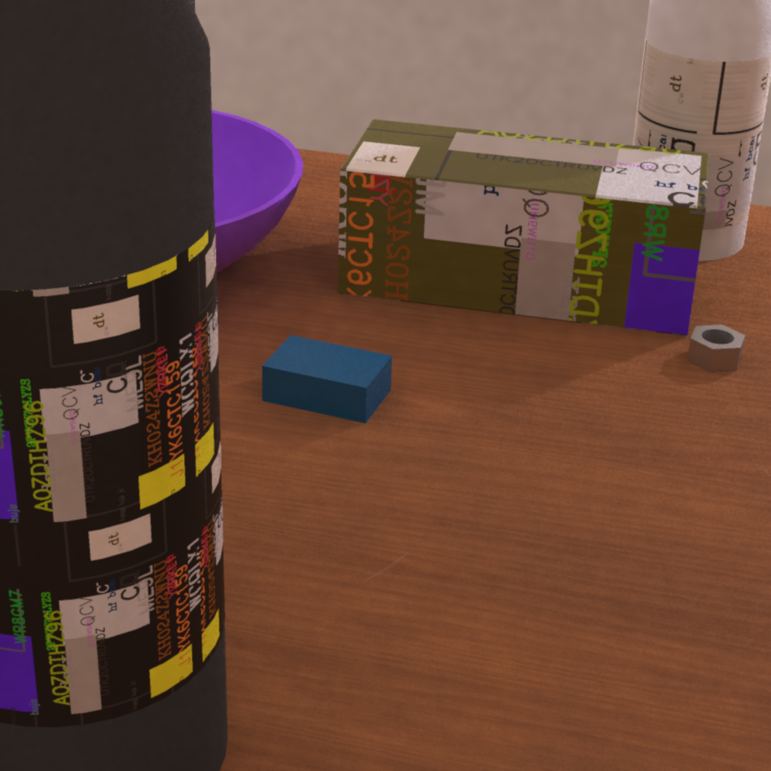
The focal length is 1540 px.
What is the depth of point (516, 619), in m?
0.453
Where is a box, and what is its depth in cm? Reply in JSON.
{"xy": [523, 225], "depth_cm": 60.6}
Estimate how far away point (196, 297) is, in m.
0.323
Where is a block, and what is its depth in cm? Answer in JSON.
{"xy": [327, 378], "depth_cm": 54.5}
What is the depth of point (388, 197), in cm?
61.2
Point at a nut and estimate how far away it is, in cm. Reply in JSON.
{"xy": [715, 348], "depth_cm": 58.5}
